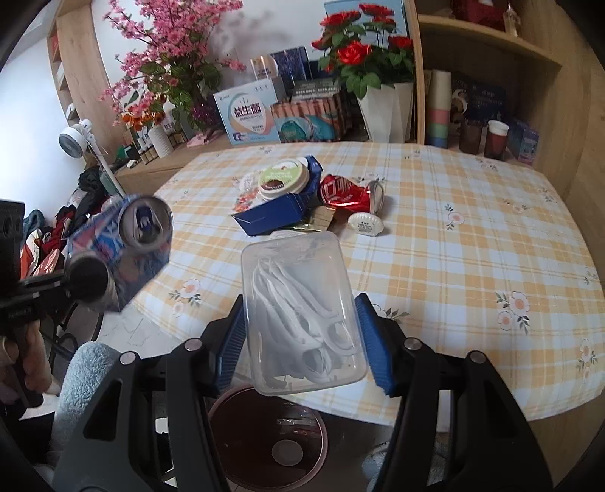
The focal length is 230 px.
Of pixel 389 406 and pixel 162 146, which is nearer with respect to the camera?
pixel 389 406

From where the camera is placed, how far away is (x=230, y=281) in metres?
0.329

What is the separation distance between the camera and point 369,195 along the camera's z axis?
321 mm

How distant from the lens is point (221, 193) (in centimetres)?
52.5

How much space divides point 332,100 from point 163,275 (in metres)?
0.602

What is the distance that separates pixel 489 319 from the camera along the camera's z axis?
0.665 feet

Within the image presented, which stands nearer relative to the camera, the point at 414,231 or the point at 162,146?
the point at 414,231

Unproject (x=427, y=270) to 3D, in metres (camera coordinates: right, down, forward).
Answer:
(0.163, 0.036, 0.276)

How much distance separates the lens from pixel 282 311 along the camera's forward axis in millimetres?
109

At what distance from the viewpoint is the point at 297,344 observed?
0.103 metres

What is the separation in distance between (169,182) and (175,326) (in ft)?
1.887

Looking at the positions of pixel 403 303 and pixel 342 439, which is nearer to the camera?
pixel 403 303

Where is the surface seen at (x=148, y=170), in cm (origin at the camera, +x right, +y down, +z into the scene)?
(-88.0, -41.0, 107.0)

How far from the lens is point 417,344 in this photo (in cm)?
7.5

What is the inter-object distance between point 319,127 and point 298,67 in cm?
29.7

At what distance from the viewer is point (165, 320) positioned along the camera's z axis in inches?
12.03

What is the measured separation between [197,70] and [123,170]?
1.047 metres

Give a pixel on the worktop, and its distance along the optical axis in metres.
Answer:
(473,242), 0.285 metres
